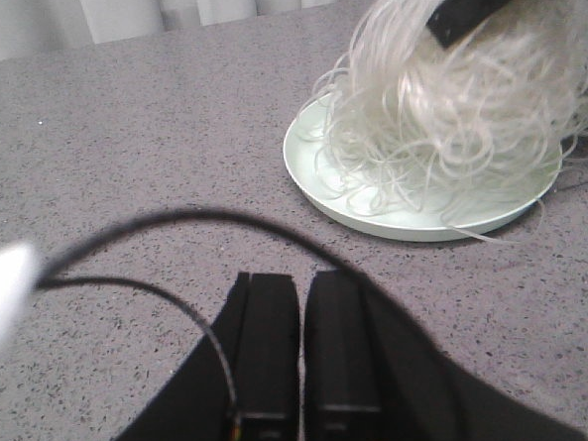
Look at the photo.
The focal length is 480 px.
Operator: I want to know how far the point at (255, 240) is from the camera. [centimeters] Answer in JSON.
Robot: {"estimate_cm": 30.5}
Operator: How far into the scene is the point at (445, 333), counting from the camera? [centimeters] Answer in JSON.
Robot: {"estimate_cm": 24.3}
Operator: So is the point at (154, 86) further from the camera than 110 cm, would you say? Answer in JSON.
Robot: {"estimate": false}
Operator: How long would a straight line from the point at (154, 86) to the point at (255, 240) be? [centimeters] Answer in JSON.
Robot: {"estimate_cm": 25.5}
